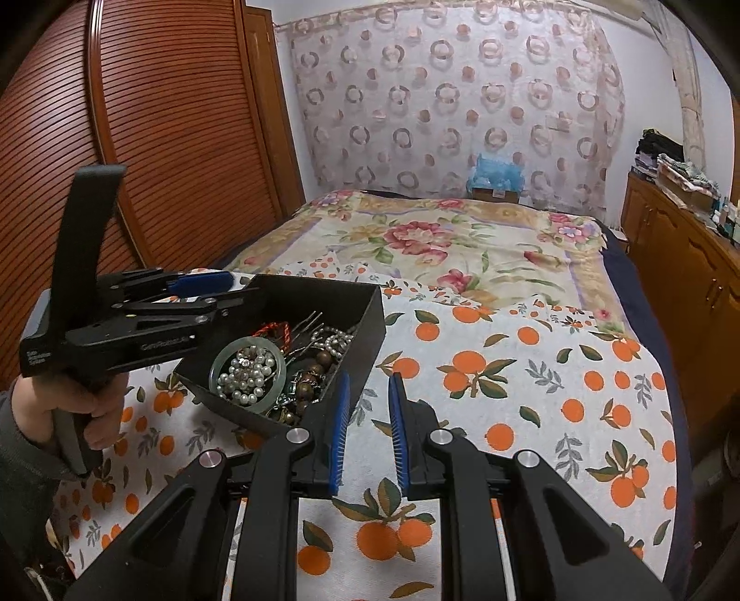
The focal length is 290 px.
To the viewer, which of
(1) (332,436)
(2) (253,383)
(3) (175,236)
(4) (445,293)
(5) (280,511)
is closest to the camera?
(5) (280,511)

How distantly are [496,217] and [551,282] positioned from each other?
18.42 inches

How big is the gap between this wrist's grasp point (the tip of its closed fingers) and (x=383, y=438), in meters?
0.08

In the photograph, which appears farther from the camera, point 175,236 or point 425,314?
point 175,236

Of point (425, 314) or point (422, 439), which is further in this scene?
point (425, 314)

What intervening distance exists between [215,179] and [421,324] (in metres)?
1.06

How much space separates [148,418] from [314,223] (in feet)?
3.47

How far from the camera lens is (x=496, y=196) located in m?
1.53

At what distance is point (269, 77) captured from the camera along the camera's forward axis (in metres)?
1.43

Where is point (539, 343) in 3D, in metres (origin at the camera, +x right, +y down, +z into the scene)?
(0.152, 0.028, 0.219)

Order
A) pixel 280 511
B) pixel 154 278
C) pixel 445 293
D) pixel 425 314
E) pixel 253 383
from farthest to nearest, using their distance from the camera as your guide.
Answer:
pixel 445 293 → pixel 425 314 → pixel 253 383 → pixel 154 278 → pixel 280 511

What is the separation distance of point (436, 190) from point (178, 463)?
2.08m

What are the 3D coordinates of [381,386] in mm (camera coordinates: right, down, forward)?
(10, 58, 220)

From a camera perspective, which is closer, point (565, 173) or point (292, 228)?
point (292, 228)

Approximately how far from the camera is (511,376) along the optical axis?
0.20 metres

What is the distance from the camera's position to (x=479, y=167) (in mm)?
1628

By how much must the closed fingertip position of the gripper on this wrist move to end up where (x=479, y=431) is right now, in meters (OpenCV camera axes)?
(0.077, 0.047, 0.048)

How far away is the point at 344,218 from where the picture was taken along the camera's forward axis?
1.21 metres

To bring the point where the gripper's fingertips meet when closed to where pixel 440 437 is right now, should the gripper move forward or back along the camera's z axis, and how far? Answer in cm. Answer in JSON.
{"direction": "back", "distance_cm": 5.1}

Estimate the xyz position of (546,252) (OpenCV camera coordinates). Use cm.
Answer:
(62.8, -21.0, 84.9)

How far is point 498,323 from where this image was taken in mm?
245

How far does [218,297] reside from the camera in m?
0.17

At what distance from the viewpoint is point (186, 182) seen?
0.79m

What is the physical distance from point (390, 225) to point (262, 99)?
0.86 m

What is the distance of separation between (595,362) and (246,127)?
1362 millimetres

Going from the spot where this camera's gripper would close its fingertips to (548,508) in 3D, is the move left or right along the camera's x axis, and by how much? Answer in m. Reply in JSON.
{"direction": "right", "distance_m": 0.043}

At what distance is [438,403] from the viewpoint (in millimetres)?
200
